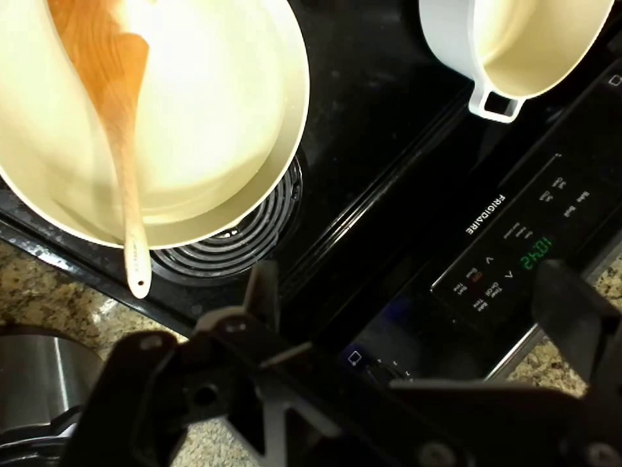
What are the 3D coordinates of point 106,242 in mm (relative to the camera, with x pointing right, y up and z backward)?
(-190, -8, -446)

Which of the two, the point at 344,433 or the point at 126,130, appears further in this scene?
the point at 126,130

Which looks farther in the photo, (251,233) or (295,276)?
(295,276)

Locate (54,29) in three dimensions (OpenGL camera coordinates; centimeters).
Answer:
(-20.5, 16.3, -38.5)

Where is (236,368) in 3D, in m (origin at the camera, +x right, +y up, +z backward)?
(-0.017, -0.030, -0.107)

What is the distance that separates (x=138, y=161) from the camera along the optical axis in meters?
0.48

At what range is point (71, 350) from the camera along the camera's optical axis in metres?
0.56

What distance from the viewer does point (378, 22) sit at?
0.57 meters

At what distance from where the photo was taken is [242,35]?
475 millimetres

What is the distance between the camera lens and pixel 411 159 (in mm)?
688

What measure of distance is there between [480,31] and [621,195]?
0.936 ft

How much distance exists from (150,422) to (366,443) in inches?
1.64

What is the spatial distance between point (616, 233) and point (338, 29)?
39.0cm

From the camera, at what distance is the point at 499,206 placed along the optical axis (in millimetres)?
577

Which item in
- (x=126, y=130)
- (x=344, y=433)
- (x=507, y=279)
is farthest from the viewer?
(x=507, y=279)

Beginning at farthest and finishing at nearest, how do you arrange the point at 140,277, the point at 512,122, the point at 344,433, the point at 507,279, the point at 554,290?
the point at 512,122 → the point at 507,279 → the point at 140,277 → the point at 554,290 → the point at 344,433

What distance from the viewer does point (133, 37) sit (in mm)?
413

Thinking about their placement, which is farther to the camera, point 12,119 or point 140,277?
point 140,277

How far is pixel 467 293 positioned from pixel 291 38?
0.34 metres

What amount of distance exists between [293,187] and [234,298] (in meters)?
0.17

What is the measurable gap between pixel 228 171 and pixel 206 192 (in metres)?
0.03

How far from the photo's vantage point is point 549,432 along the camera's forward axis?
83 millimetres

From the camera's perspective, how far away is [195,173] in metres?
0.52
